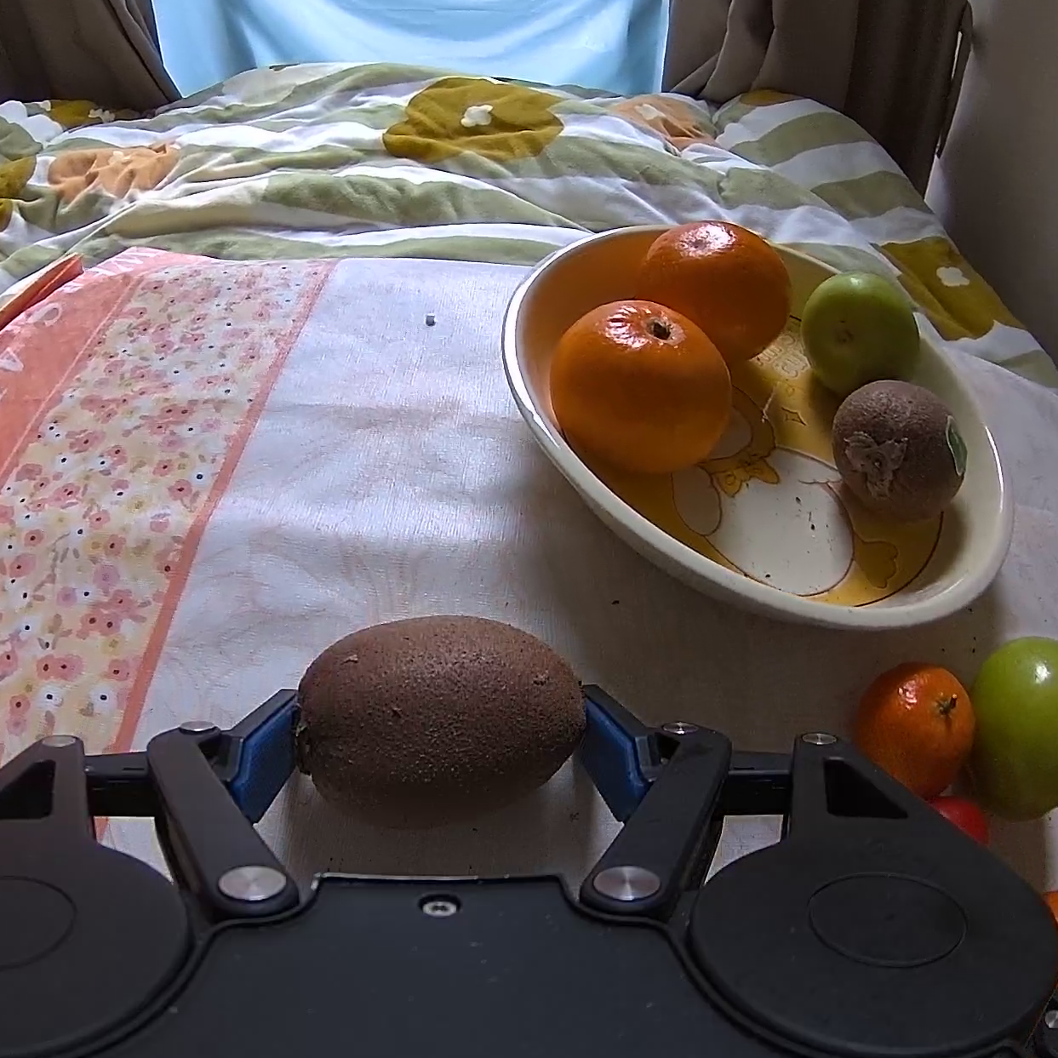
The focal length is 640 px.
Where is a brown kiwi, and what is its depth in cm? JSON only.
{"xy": [432, 720], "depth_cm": 11.9}
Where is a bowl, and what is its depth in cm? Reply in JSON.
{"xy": [763, 529], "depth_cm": 18.6}
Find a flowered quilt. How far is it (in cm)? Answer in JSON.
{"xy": [295, 159], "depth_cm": 73.8}
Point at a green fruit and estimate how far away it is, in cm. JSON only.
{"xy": [858, 328], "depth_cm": 18.9}
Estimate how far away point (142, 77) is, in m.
1.017
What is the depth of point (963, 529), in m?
0.167
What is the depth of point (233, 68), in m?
1.119
